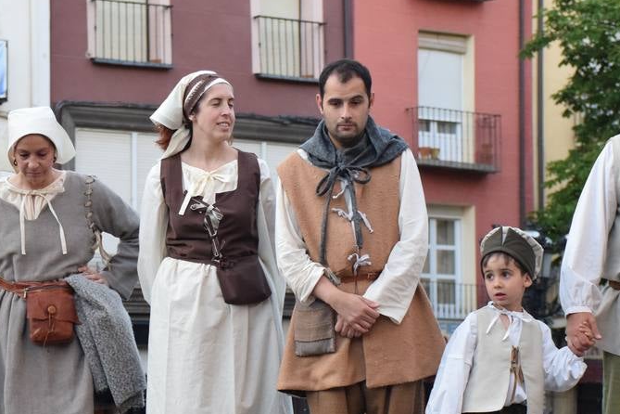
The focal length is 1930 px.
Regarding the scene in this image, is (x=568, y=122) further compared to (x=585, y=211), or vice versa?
(x=568, y=122)

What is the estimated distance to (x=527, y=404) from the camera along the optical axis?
779 cm

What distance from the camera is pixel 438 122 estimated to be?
3460cm

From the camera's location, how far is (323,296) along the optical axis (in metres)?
7.58

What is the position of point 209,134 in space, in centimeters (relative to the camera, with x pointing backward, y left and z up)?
(-811, 42, 31)

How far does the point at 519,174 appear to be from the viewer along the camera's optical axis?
3539 centimetres

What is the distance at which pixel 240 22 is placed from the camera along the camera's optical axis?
32.5 m

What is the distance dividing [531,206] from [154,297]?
27.5 meters

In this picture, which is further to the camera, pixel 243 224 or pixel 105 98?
pixel 105 98

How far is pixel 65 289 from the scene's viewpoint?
8.41 metres

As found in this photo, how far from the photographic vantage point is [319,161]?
7832 mm

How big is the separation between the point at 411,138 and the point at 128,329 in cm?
2571

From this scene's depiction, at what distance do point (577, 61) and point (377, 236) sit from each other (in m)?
23.6

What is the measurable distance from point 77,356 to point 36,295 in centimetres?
33

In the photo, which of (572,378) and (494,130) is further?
(494,130)

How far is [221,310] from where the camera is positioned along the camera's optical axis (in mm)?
7974

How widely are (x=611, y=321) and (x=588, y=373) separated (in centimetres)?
2774

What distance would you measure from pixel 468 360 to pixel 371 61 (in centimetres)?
2594

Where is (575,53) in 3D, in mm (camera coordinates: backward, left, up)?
(-30804, -4201, 2421)

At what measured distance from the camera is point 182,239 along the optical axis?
8.12 m

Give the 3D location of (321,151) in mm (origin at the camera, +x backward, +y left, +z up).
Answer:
(-7849, -45, 224)
